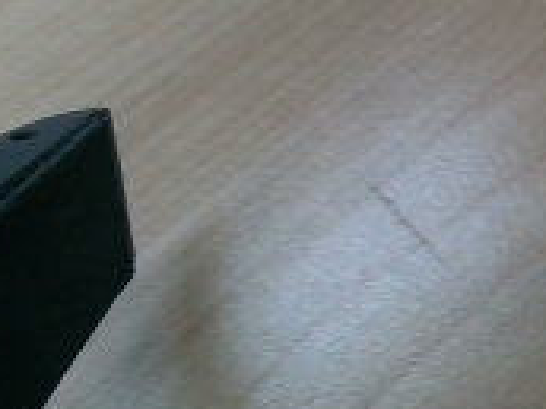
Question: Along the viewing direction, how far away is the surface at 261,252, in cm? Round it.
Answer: Approx. 11 cm.

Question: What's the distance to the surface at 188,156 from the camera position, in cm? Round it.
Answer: Approx. 12 cm.

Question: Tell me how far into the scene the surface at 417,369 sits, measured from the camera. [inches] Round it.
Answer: Approx. 4 in.

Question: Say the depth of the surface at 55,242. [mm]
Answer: Approx. 82 mm.

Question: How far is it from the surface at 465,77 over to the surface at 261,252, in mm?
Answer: Approx. 46 mm.

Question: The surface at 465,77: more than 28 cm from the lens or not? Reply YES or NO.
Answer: NO.

